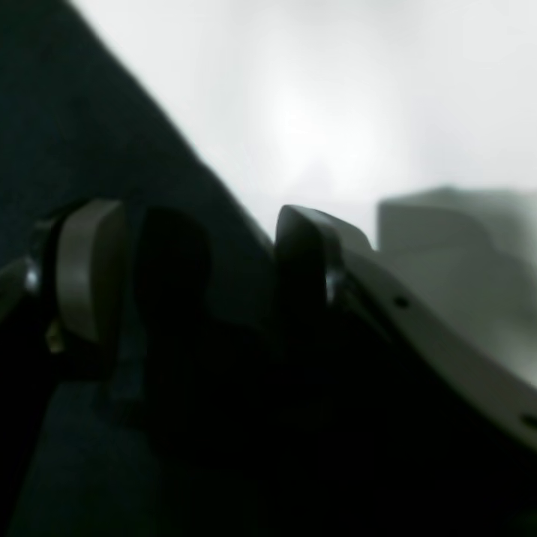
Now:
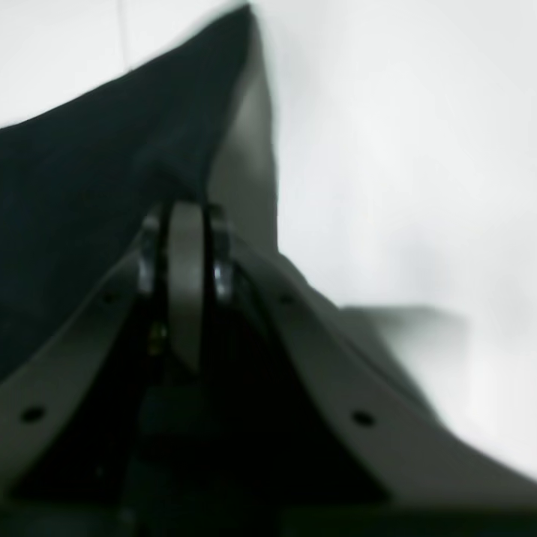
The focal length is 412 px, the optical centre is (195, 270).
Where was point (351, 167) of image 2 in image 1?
[267, 169]
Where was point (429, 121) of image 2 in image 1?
[369, 79]
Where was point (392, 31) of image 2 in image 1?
out of view
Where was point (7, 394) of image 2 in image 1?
on the gripper
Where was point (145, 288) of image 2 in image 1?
on the gripper
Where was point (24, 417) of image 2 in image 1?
on the gripper
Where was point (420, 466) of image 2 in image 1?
on the gripper
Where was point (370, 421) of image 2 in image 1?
on the gripper
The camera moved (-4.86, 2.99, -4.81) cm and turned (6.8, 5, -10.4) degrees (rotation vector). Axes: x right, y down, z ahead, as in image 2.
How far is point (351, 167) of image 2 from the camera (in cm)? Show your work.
In image 1: (267, 169)
Lens distortion: small
With the camera's turn undone = (267, 169) rotated by (-6.8, -5, 10.4) degrees = (242, 231)
Disparity in x = 242 - 351 = -109 px
Pixels from centre = 242 - 195 = 47 px
Depth = (focal length · move right - pixels from centre · move ahead) / disparity = (412 · (-4.86) - 47 · (-4.81)) / (-109) = (-2002.32 - (-226.07)) / (-109) = -1776.25 / (-109) = 16.3 cm
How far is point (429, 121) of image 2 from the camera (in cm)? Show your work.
In image 1: (369, 79)
Lens distortion: small
With the camera's turn undone = (369, 79) rotated by (-6.8, -5, 10.4) degrees = (347, 169)
Disparity in x = 347 - 429 = -82 px
Pixels from centre = 347 - 195 = 152 px
Depth = (focal length · move right - pixels from centre · move ahead) / disparity = (412 · (-4.86) - 152 · (-4.81)) / (-82) = (-2002.32 - (-731.12)) / (-82) = -1271.2 / (-82) = 15.5 cm
